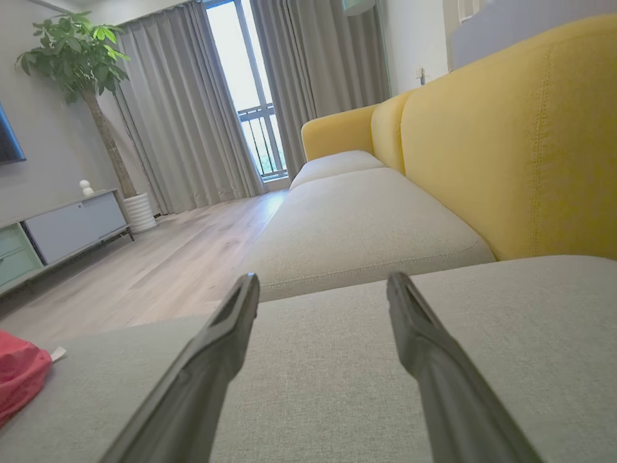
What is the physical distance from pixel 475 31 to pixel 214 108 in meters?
2.927

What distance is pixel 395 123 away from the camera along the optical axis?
1.592m

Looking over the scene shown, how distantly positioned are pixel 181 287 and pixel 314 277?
1.222 meters

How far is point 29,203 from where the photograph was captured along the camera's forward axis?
2.439 meters

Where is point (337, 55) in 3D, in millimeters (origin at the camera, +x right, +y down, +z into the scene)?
(302, -1792, 3354)

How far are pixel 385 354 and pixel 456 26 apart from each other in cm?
177.3

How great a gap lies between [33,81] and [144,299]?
2.427 m

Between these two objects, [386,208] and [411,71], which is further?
[411,71]

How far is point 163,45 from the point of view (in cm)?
346.6

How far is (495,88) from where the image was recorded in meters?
0.585

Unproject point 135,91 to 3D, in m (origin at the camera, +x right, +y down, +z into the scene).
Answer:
(-1.892, -1.531, 3.615)

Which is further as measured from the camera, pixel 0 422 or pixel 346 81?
pixel 346 81

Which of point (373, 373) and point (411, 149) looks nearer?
point (373, 373)

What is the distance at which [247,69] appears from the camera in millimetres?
3624

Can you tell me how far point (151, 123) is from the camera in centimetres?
369.6

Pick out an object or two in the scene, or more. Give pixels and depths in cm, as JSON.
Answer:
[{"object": "plant", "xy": [74, 58], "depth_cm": 271.8}, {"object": "seat", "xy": [325, 386], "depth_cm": 27.5}, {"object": "cabinet", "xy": [35, 238], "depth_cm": 203.1}]

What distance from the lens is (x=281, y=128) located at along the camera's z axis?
142.27 inches

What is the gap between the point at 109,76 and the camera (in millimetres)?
2854
